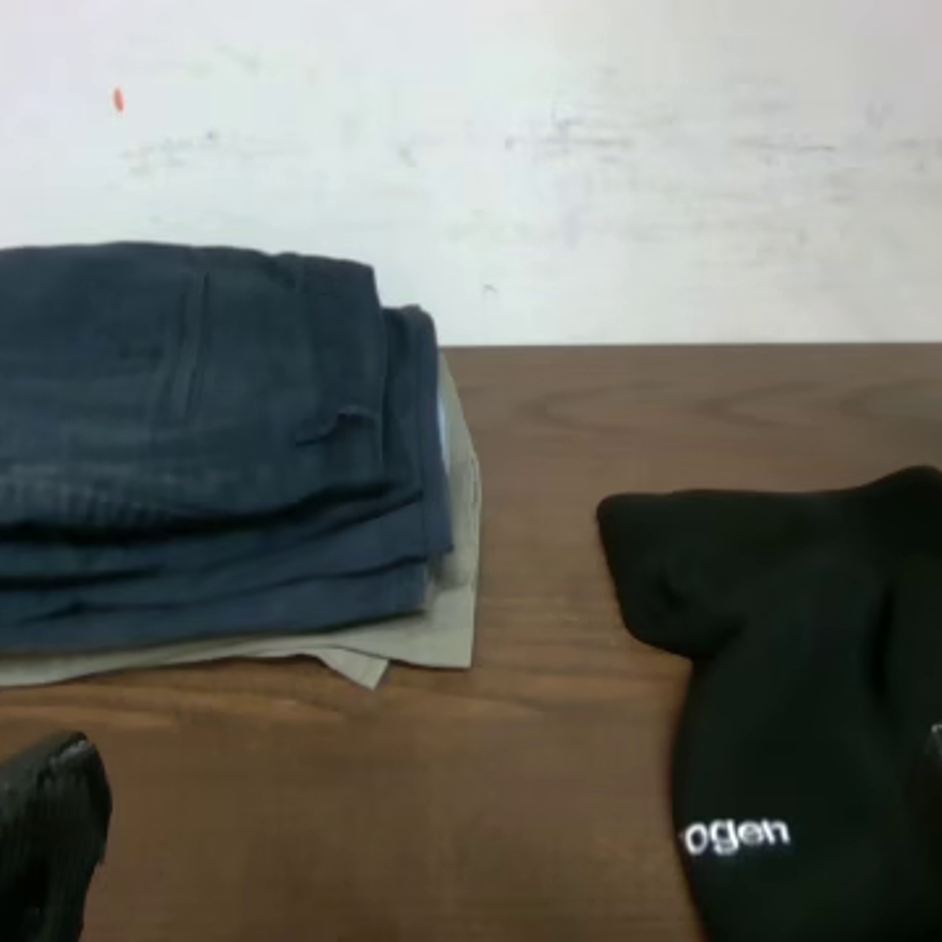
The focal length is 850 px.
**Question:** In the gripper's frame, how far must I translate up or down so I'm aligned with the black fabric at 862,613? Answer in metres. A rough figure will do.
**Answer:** 0.14 m down.

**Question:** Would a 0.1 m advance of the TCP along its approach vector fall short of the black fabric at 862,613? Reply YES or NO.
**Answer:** YES.

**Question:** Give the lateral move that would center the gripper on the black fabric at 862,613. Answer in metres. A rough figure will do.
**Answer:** 0.15 m right.

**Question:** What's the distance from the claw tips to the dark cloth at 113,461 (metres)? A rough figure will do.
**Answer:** About 0.28 m.

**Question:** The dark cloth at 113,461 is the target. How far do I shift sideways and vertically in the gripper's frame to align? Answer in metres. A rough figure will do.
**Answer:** 0.15 m left, 0.07 m down.

